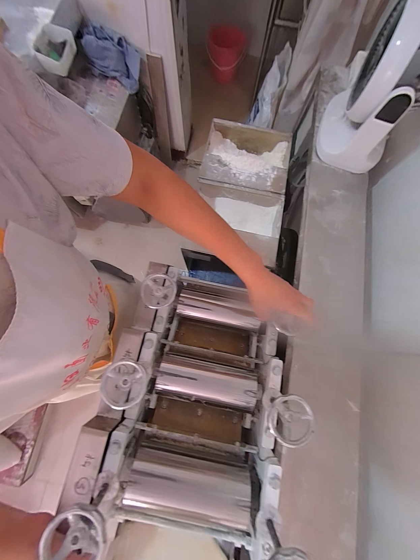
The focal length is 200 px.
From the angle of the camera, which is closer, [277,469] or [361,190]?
[277,469]

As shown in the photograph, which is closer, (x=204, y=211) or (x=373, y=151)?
(x=204, y=211)

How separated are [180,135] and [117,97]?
1.648 feet

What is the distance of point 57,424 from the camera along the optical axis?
1350 millimetres

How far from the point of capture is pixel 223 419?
0.51 m

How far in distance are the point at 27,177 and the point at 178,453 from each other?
0.53m

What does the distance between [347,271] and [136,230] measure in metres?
1.53

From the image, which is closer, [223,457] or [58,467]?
[223,457]

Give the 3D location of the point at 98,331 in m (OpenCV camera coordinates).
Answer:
(-0.209, 0.096, 0.378)

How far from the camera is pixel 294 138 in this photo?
89.7 cm

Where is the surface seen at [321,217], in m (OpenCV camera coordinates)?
(0.300, -0.168, 0.544)

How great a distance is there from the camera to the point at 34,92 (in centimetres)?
18.5

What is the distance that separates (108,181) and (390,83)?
612 millimetres

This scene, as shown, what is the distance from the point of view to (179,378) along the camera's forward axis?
0.47 m

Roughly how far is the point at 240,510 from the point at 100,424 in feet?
0.99

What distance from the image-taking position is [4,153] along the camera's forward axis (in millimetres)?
189

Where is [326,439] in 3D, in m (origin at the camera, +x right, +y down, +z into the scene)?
(0.248, 0.341, 0.431)

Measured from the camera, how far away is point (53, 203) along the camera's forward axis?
0.27 metres

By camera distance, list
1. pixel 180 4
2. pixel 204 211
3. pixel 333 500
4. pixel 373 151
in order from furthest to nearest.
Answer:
pixel 180 4, pixel 373 151, pixel 333 500, pixel 204 211

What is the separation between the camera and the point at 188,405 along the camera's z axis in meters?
0.52

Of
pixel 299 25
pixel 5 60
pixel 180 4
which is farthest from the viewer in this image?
pixel 299 25

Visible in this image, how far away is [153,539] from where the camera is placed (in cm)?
42.4

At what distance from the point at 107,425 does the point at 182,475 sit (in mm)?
174
